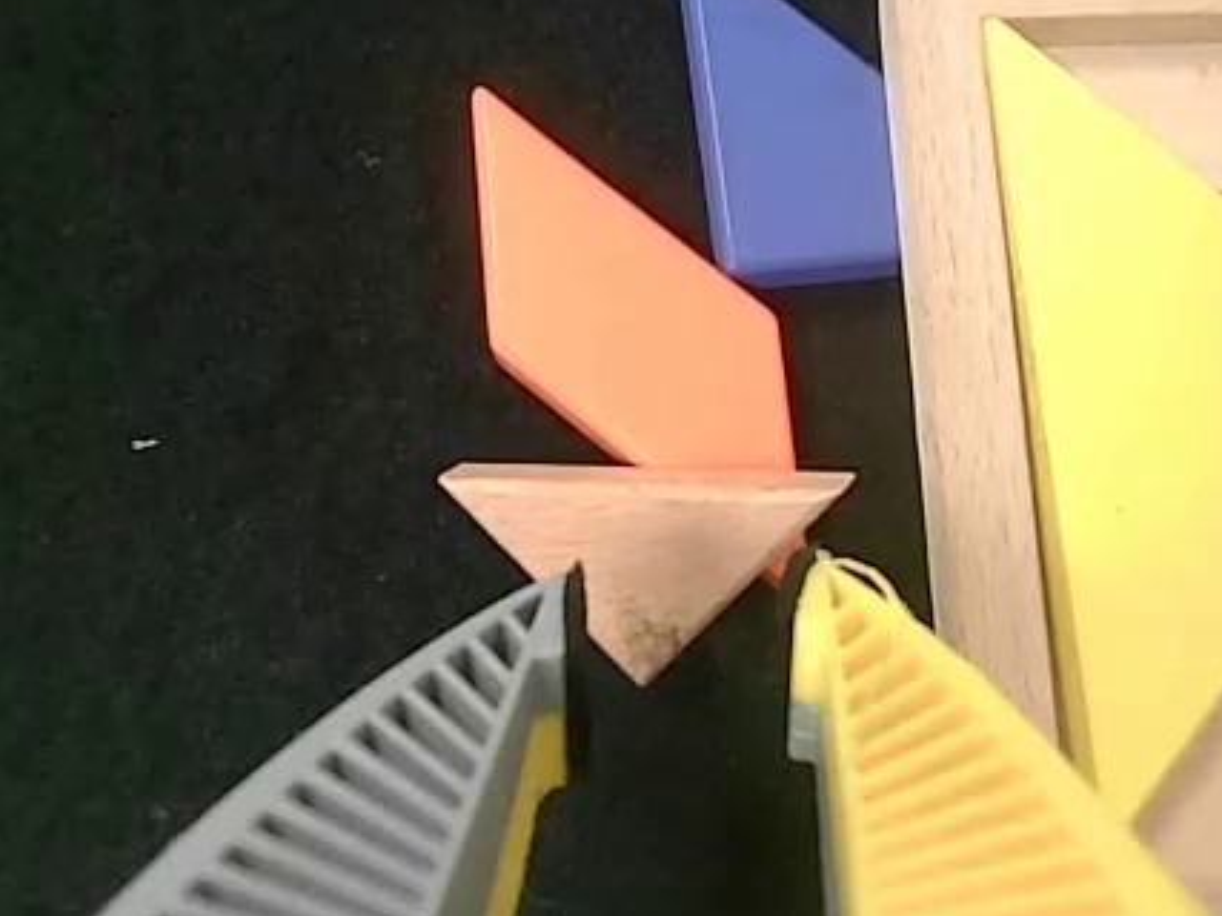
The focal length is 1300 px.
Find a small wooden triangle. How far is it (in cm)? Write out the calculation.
Position in the image: (648, 548)
Opposite edges: (639, 685), (645, 470)
Apparent size = sqrt((645 - 639)^2 + (685 - 470)^2) = 215 px
Real size ≈ 2.5 cm
Depth = focal length * real size / apparent size = 1300 * 2.5 / 215 = 15.1 cm
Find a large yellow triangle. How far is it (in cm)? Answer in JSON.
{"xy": [1169, 402], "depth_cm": 15.2}
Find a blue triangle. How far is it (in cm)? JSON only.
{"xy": [782, 130], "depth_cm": 16.5}
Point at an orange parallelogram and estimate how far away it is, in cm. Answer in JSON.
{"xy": [628, 316], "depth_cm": 15.8}
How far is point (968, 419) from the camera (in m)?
0.154
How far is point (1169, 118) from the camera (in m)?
0.168
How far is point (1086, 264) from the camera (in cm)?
15.6
